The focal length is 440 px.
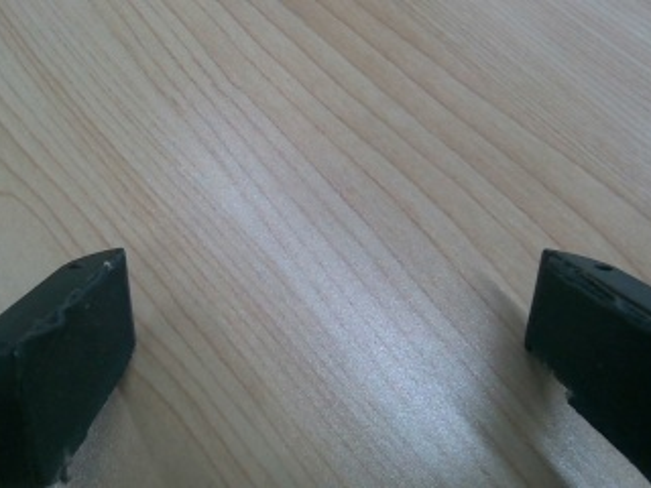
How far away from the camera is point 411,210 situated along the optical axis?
11.8 centimetres

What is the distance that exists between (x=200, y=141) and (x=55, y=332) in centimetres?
7.7

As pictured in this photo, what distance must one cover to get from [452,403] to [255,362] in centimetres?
4.4

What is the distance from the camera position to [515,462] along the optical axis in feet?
0.30

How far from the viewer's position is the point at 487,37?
5.94 inches

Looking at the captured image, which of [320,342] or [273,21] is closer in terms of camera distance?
[320,342]

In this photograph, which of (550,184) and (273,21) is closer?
(550,184)

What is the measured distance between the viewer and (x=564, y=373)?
0.267 ft

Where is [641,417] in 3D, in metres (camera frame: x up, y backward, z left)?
(-0.025, -0.067, -0.045)

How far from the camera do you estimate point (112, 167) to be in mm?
118

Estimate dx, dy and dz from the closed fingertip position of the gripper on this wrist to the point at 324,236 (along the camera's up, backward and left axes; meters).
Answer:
(0.008, 0.000, 0.000)

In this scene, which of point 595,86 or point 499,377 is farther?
point 595,86

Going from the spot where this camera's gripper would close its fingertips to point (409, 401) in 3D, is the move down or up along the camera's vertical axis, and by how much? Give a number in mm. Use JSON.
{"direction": "down", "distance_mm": 28}

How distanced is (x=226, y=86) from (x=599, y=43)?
0.403 ft

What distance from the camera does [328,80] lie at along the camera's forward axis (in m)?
0.14

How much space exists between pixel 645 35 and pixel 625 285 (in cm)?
12.6

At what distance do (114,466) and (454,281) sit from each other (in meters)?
0.09

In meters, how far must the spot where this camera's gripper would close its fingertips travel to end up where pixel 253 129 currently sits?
0.05

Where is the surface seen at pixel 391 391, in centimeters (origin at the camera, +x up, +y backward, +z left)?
(-3.2, -9.8, -1.4)

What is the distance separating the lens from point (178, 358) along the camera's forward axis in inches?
3.81

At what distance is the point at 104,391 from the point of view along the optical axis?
2.88 inches

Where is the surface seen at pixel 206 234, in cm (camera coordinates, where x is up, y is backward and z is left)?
(0.2, -11.1, 3.0)

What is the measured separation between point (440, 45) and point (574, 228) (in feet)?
0.24

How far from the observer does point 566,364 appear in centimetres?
8.1

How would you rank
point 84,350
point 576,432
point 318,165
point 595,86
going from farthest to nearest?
point 595,86 > point 318,165 > point 576,432 > point 84,350

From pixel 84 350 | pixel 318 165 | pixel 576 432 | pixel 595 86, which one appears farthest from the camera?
pixel 595 86

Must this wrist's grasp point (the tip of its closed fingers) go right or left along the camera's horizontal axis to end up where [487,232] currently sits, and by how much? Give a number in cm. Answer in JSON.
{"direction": "right", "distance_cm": 4.1}
